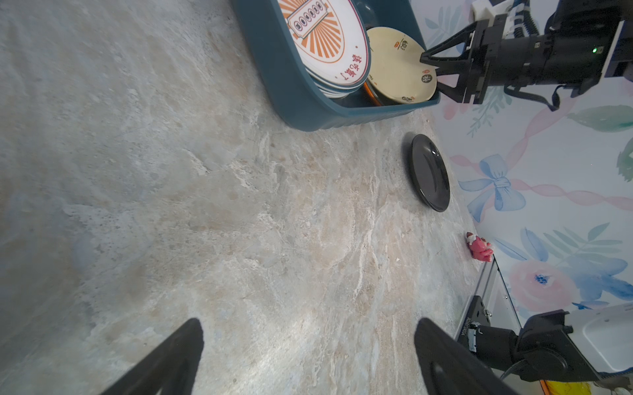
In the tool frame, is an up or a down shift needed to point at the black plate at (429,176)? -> down
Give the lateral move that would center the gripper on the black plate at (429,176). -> 9.4 inches to the right
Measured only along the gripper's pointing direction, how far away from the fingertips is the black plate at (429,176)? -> around 14.1 inches
